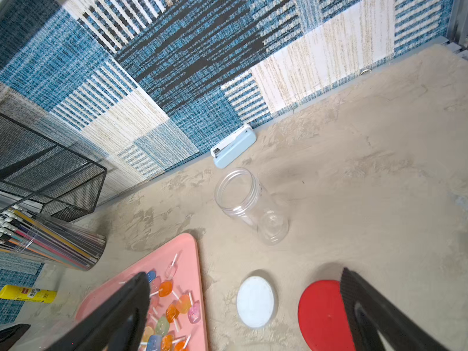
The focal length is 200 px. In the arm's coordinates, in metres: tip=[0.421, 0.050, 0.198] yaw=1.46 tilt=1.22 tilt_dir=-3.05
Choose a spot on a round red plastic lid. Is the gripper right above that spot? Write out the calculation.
Round red plastic lid: pixel (322, 317)
Spot straight below the gripper: (319, 322)
Gap right in the picture: about 0.004 m
Gap up in the picture: about 0.003 m
Picture right, in the arm's axes = (cos(yaw), sin(yaw)) = (cos(1.46), sin(1.46)) = (0.111, 0.994)
Picture up, in the arm's axes = (-sin(yaw), cos(yaw)) = (-0.994, 0.111)
Move = gap right * picture right + gap up * picture up = 0.004 * (0.111, 0.994) + 0.003 * (-0.994, 0.111) = (-0.003, 0.004) m
New position = tip + move = (0.421, 0.050) + (-0.003, 0.004) = (0.418, 0.054) m
Length of the move = sqrt((-0.003)^2 + 0.004^2) = 0.005 m
Lined up (within 0.02 m)? 0.005 < 0.02, so yes
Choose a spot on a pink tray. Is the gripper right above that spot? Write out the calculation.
Pink tray: pixel (182, 245)
Spot straight below the gripper: (319, 322)
Gap right in the picture: about -0.235 m
Gap up in the picture: about 0.123 m
Picture right, in the arm's axes = (cos(yaw), sin(yaw)) = (cos(1.46), sin(1.46)) = (0.111, 0.994)
Picture up, in the arm's axes = (-sin(yaw), cos(yaw)) = (-0.994, 0.111)
Move = gap right * picture right + gap up * picture up = -0.235 * (0.111, 0.994) + 0.123 * (-0.994, 0.111) = (-0.148, -0.220) m
New position = tip + move = (0.421, 0.050) + (-0.148, -0.220) = (0.273, -0.170) m
Length of the move = sqrt((-0.148)^2 + (-0.220)^2) = 0.265 m
Lined up (within 0.02 m)? 0.265 >= 0.02, so no
